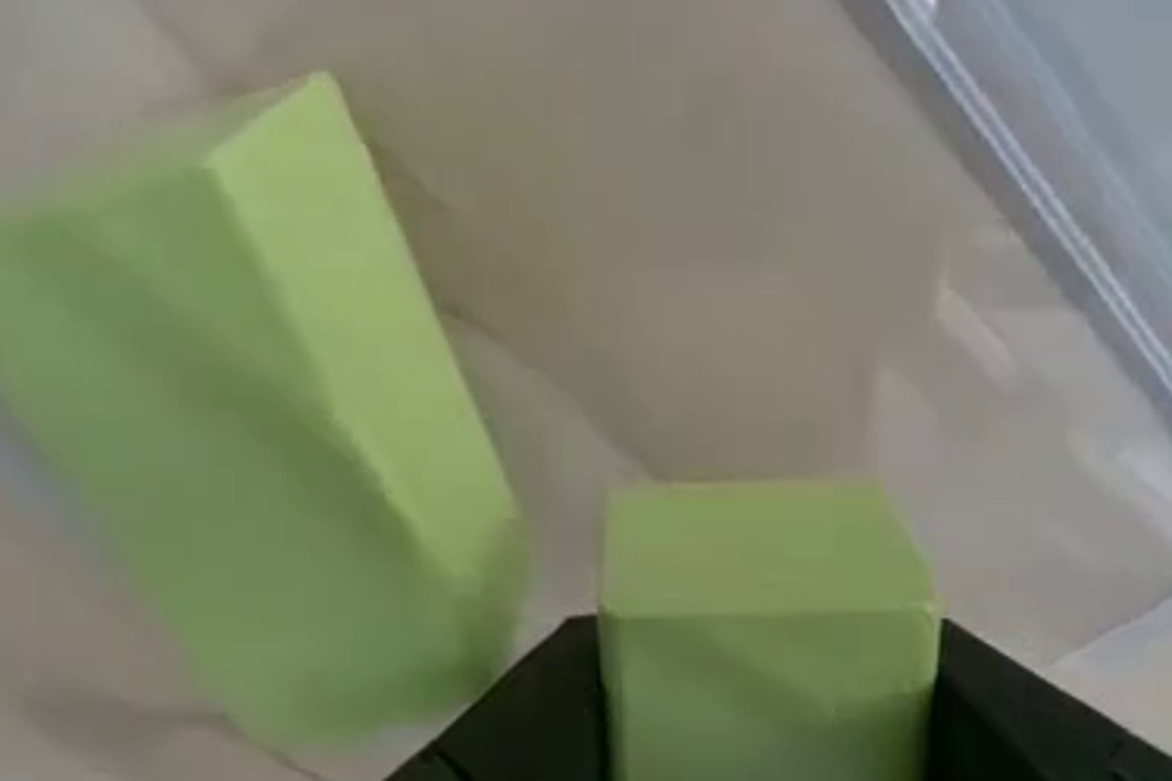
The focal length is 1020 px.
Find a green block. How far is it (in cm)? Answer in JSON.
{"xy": [770, 616], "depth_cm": 8.0}
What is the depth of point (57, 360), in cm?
8.2
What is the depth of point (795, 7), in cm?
10.1
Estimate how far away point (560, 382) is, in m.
0.12
